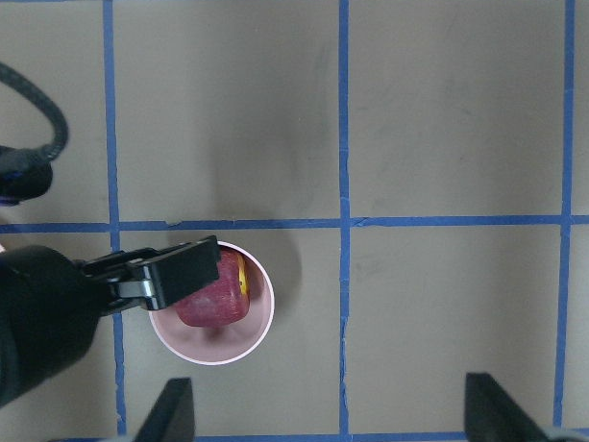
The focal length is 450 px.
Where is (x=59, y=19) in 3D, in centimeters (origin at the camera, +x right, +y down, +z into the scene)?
(-23.9, -20.5, 45.2)

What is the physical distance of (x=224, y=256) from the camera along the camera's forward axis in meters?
0.419

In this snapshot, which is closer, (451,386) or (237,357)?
(237,357)

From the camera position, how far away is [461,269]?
47.4 cm

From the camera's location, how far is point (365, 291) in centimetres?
47.4

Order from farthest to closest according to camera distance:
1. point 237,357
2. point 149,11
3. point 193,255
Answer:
1. point 149,11
2. point 237,357
3. point 193,255

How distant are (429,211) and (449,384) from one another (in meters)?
0.189

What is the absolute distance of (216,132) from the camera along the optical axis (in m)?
0.462

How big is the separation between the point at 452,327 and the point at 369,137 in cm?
22.0

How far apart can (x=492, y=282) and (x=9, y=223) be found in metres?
0.513

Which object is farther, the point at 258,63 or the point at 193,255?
the point at 258,63

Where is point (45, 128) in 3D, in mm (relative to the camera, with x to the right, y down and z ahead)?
(-257, -96, 459)

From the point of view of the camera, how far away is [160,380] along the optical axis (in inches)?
18.78

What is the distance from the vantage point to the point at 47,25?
452mm

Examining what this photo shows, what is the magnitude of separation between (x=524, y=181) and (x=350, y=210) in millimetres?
185

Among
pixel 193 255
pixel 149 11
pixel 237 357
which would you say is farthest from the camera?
pixel 149 11

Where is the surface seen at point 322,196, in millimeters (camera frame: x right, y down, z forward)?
(29, -26, 467)

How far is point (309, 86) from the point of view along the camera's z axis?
0.460 metres

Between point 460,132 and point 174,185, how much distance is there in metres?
0.303

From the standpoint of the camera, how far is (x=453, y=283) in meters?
0.475

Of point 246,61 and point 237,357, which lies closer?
point 237,357

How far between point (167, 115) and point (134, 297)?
254 millimetres

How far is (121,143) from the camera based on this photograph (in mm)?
461
